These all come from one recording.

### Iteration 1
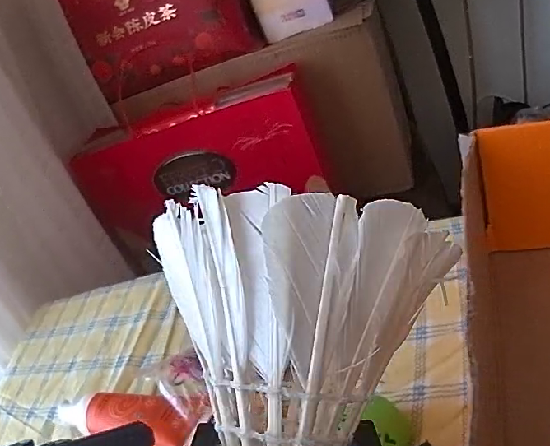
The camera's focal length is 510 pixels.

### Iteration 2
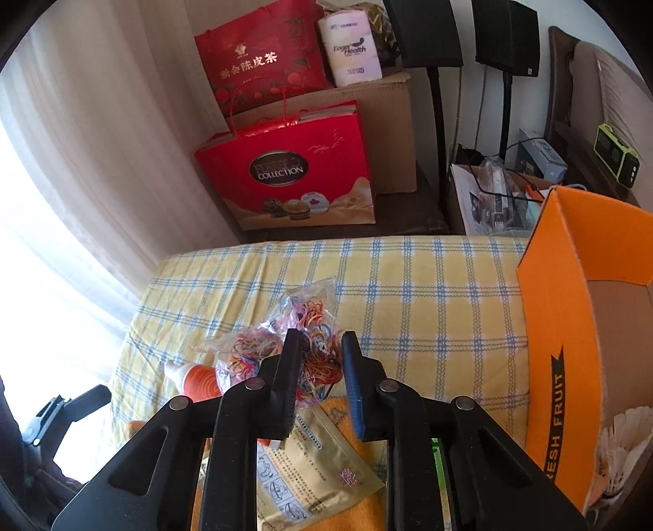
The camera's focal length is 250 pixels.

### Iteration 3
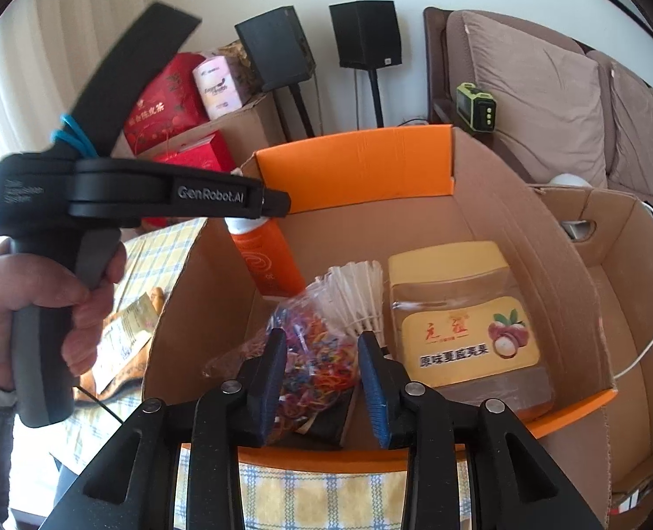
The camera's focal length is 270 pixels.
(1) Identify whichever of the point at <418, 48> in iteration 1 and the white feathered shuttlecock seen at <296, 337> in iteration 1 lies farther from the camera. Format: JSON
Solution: {"result": "point at <418, 48> in iteration 1"}
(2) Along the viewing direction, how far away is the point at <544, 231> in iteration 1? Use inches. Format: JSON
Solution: {"result_in": 12.0}
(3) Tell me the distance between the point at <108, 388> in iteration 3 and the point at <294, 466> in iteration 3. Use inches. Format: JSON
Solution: {"result_in": 10.6}
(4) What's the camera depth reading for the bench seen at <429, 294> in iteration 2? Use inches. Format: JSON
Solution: {"result_in": 7.5}
